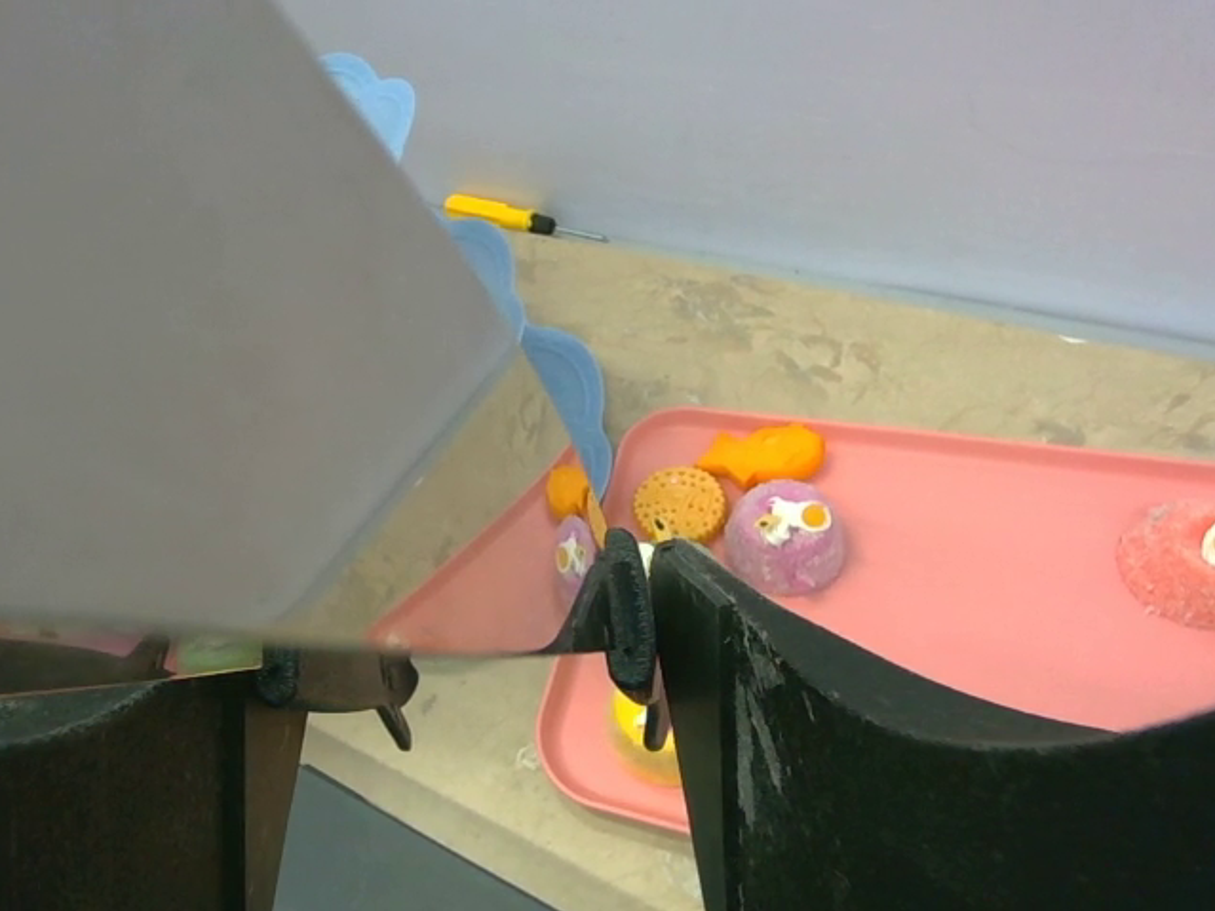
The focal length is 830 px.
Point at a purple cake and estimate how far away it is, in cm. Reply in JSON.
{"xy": [784, 537], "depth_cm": 37.3}
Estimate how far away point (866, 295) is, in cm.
49.4
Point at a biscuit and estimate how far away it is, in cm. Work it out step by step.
Pixel: (677, 503)
Endpoints: (634, 502), (727, 506)
Size in the image = sqrt((727 - 634)^2 + (506 - 502)^2) = 93 px
Real size: about 4.6 cm
Depth = focal length * real size / size in the image = 830 * 4.6 / 93 = 41.1 cm
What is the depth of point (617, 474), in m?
0.449
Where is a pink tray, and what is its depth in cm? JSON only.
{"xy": [1004, 628], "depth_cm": 36.0}
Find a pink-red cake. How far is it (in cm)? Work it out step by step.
Pixel: (1195, 562)
Endpoints: (1200, 501), (1200, 628)
Size in the image = 628 - 501 = 127 px
Real size: about 5.3 cm
Depth = focal length * real size / size in the image = 830 * 5.3 / 127 = 34.6 cm
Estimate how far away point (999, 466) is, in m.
0.406
